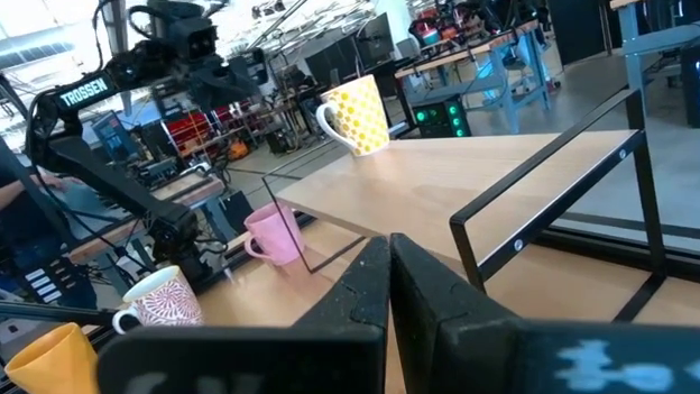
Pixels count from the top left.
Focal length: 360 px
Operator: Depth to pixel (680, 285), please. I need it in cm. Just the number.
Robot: 31.4
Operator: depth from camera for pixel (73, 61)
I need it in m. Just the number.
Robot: 4.205
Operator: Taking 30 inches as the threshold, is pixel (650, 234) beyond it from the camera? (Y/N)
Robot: N
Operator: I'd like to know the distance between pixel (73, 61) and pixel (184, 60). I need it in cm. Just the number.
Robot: 490.6
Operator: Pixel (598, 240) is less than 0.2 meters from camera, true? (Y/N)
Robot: N
